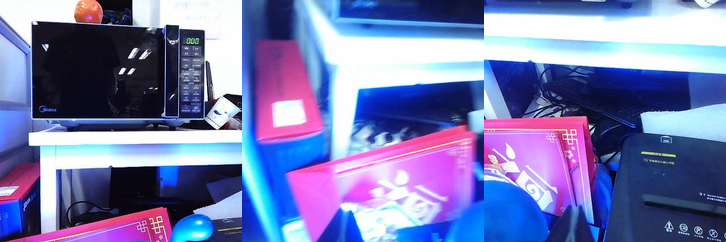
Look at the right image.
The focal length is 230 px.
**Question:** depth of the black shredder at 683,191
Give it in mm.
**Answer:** about 422 millimeters

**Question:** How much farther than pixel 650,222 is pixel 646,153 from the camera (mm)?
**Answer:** about 104 millimeters

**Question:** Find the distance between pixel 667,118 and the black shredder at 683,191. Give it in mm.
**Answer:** about 176 millimeters

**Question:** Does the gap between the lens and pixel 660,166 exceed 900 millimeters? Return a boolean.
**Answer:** false

